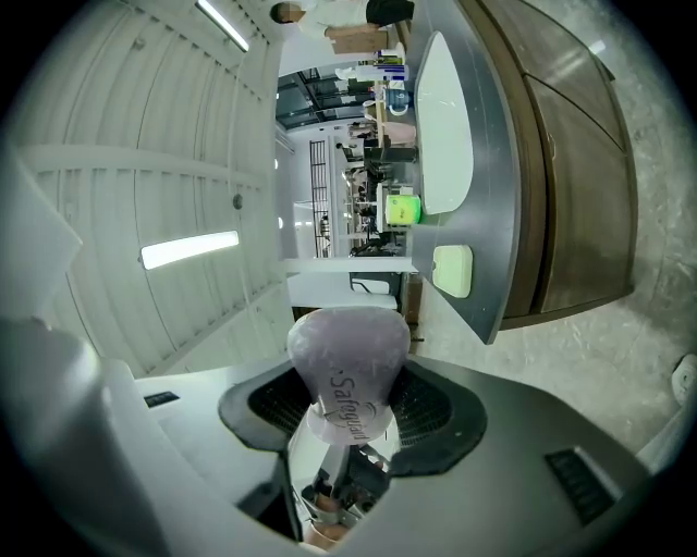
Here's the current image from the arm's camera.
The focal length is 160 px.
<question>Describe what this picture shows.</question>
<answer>A sideways fisheye view of a workshop-like room, with a gripper holding a pale Safeguard-branded item near a grey-topped wooden cabinet with a few objects on it.</answer>
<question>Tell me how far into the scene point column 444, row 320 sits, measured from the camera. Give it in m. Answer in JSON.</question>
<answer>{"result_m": 1.79}</answer>
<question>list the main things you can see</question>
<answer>gripper, pale Safeguard item, grey-topped wooden cabinet, white rounded board, bright green container, pale green squarish item, ceiling lights, person</answer>
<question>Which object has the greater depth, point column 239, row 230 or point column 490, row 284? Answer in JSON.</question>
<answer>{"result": "point column 239, row 230"}</answer>
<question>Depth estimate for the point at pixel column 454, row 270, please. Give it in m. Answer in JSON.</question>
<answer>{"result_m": 0.25}</answer>
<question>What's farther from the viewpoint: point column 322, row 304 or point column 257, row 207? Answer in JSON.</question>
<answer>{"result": "point column 322, row 304"}</answer>
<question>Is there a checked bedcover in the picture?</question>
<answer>No, there's no checked bedcover in view.</answer>
